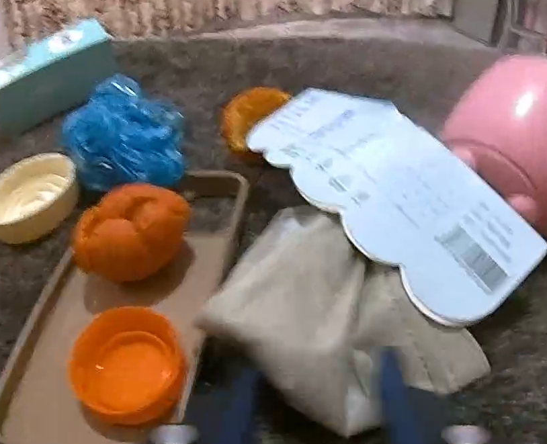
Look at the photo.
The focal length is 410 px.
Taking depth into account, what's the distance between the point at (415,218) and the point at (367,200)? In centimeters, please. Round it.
2 centimetres.
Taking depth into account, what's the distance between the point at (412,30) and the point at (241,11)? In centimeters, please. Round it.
103 centimetres.
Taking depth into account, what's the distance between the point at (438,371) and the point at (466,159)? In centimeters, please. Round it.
8 centimetres.
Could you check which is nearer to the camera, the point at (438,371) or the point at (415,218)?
The point at (438,371).
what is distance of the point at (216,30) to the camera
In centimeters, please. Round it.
223 centimetres.
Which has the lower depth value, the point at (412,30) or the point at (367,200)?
The point at (367,200).
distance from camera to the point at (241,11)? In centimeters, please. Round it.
223 centimetres.
